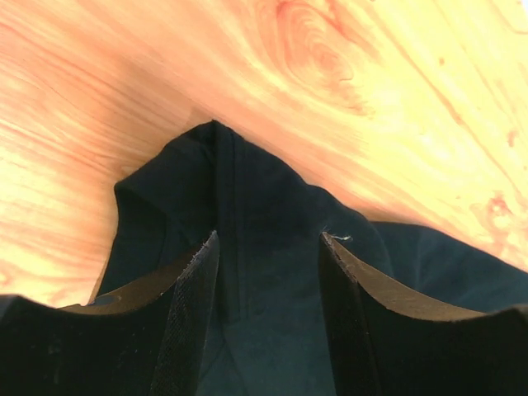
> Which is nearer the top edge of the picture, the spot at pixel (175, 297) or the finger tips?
the finger tips
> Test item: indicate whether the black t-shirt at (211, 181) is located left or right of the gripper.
left
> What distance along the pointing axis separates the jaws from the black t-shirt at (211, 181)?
32 millimeters
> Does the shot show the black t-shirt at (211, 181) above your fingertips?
yes
